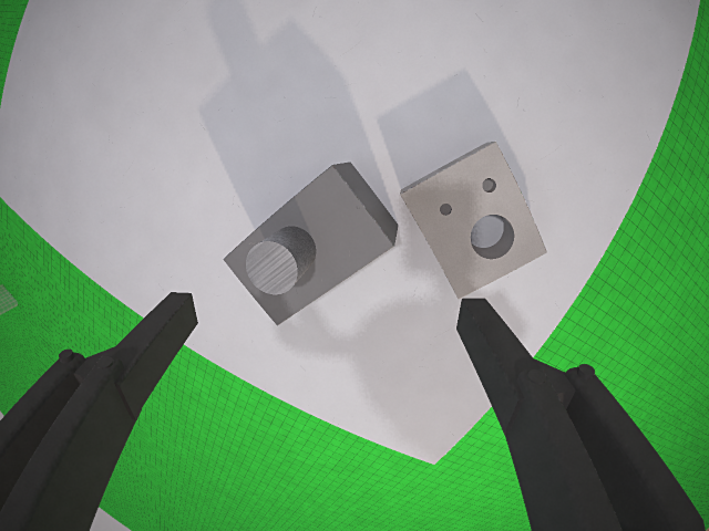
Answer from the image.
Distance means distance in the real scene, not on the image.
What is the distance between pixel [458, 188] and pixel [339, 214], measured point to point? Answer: About 7 cm.
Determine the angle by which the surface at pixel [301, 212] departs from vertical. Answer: About 90°.
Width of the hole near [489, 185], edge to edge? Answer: About 1 cm.
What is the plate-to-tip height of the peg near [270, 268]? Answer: About 3 cm.
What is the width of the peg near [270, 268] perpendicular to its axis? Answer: About 3 cm.
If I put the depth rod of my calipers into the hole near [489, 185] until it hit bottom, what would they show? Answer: About 1 cm.
